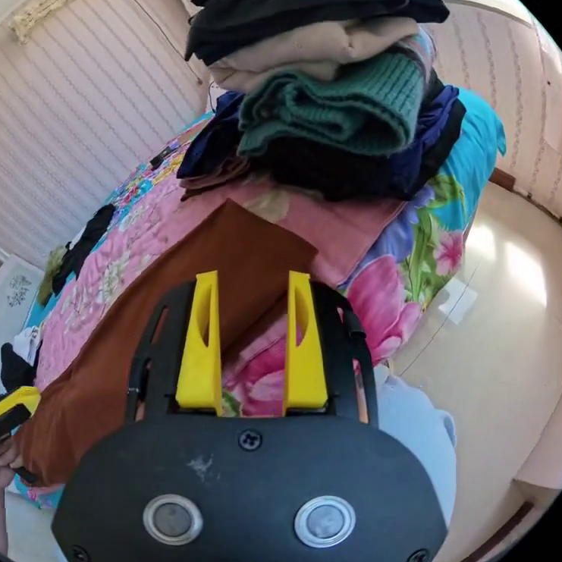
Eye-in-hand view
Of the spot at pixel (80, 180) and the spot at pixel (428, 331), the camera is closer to the spot at pixel (428, 331).
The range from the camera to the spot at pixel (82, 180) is 130.2 cm.
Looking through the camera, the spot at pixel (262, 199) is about 41.5 cm away.
